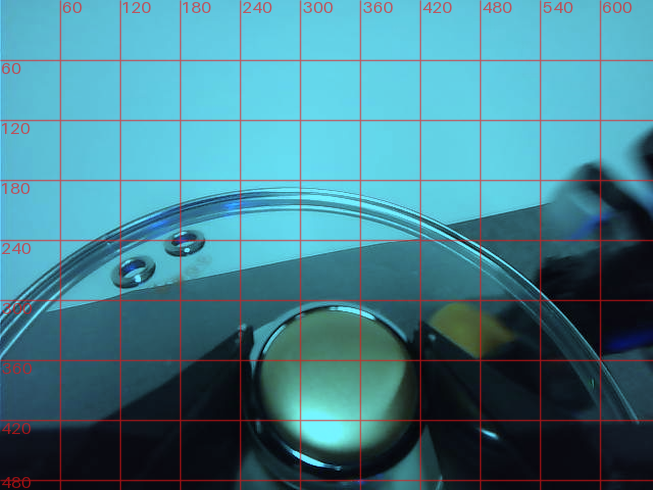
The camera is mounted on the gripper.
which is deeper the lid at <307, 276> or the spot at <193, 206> The lid at <307, 276>.
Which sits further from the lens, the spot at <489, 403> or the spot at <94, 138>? The spot at <94, 138>.
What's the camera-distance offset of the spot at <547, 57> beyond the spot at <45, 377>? Around 226 mm.
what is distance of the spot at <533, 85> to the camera Around 889 mm.
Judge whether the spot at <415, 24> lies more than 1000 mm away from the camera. No.
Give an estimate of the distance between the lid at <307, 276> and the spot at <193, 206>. Around 604 mm.
